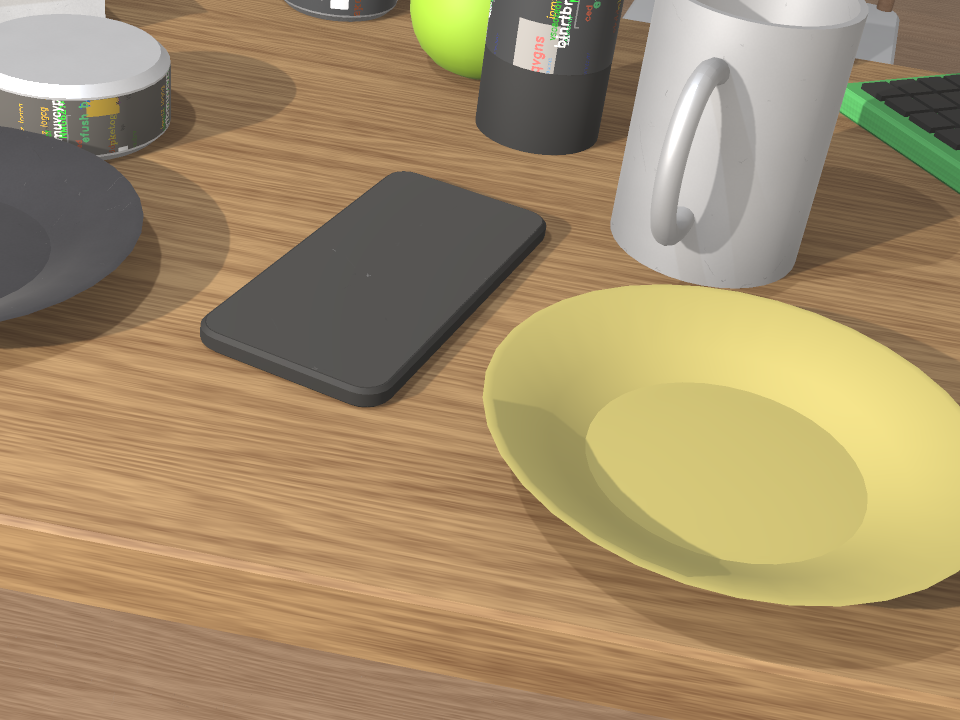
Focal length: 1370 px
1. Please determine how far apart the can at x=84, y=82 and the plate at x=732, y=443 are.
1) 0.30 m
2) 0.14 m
1
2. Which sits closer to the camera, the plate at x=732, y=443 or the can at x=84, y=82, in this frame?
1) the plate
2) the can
1
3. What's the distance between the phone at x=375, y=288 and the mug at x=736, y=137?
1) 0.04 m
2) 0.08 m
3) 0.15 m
3
